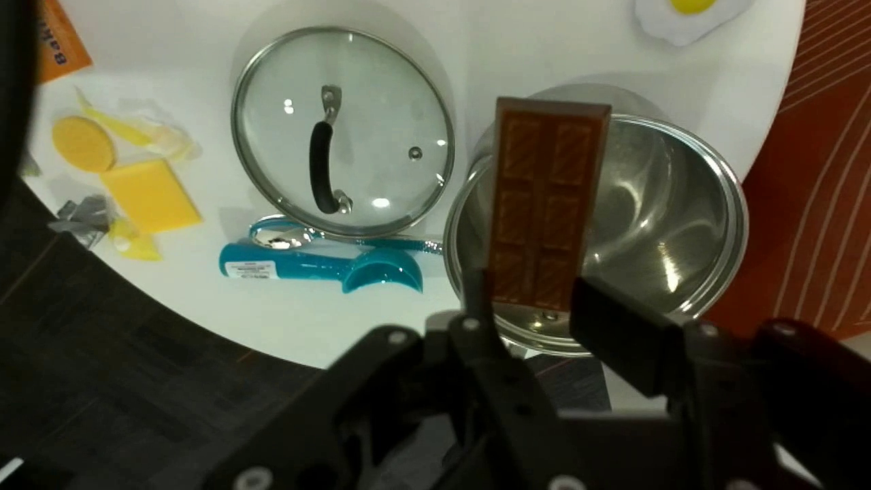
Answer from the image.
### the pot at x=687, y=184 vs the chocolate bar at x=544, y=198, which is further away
The pot

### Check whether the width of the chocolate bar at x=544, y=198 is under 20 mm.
No

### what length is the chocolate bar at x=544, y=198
69 mm

